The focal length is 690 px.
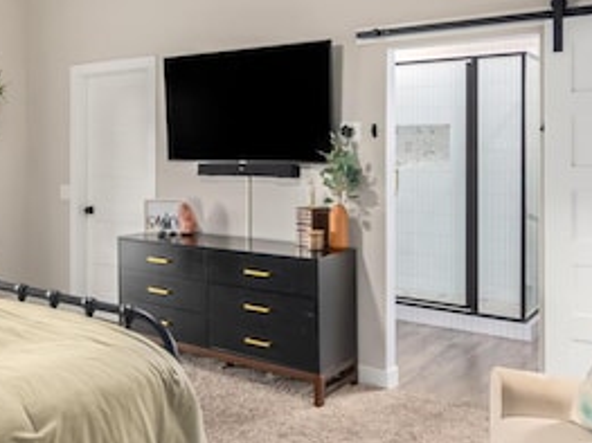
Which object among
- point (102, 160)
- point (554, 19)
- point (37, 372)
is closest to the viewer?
point (37, 372)

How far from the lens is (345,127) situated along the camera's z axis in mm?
4232

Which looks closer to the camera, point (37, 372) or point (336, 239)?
point (37, 372)

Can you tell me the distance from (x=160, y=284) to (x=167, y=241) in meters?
0.27

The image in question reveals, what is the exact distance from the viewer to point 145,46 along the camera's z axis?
16.2ft

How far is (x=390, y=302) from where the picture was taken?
4.27 meters

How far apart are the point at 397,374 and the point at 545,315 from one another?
0.96m

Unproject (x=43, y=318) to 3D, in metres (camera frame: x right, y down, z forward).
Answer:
(-0.94, 0.36, 2.49)

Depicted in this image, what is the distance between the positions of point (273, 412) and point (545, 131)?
6.50ft

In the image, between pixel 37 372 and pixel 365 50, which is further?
pixel 365 50

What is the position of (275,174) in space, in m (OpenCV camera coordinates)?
(-0.15, -0.30, 4.43)

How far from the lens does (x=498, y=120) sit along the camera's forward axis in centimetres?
589

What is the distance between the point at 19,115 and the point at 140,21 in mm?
1459

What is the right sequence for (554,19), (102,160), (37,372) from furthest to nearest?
(102,160), (554,19), (37,372)

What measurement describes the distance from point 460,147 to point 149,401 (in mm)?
4435

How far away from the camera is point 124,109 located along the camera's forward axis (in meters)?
5.14

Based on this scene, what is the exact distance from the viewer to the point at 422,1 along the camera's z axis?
4.00 metres

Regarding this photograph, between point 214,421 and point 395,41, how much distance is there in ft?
7.55

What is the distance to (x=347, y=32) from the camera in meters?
4.21

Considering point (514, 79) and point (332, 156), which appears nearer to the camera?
point (332, 156)

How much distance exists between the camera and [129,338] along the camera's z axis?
2.31 m

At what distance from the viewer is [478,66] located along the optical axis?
19.4ft

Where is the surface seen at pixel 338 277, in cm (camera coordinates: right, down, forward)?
(21, 31, 413)
